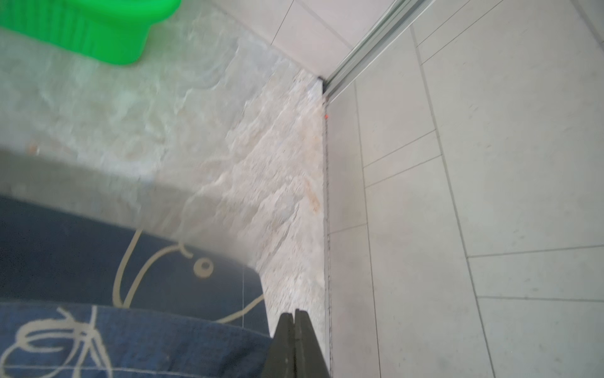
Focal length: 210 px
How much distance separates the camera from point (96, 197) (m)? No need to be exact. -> Approx. 0.20 meters.
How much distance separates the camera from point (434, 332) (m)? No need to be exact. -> Approx. 0.24 meters.
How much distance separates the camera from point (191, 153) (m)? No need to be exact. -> Approx. 0.26 meters.
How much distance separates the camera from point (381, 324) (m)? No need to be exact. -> Approx. 0.29 meters.
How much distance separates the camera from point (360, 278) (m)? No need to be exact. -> Approx. 0.33 meters.
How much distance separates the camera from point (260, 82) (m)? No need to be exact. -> Approx. 0.36 meters.
